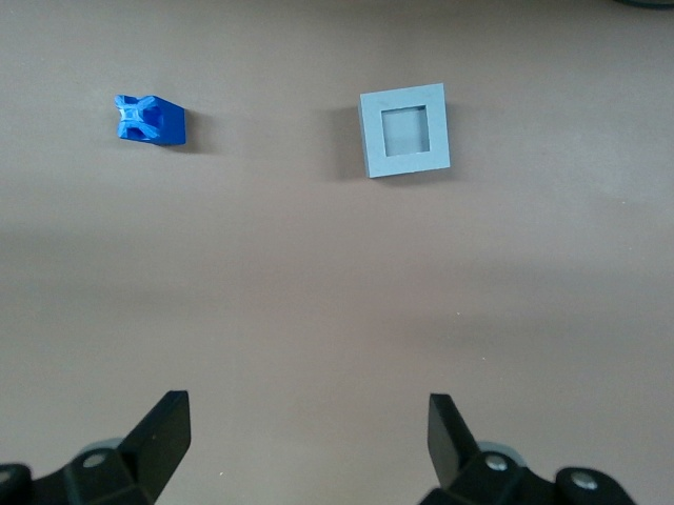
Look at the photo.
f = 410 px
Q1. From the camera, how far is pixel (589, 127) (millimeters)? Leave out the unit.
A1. 522

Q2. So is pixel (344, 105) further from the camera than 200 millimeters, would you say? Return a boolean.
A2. True

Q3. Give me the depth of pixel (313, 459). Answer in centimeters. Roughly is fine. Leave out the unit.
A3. 61

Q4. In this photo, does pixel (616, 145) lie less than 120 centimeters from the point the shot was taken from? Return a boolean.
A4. True

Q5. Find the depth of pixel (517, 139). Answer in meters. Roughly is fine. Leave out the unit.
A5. 0.52

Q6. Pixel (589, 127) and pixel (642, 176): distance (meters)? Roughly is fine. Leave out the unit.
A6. 0.10

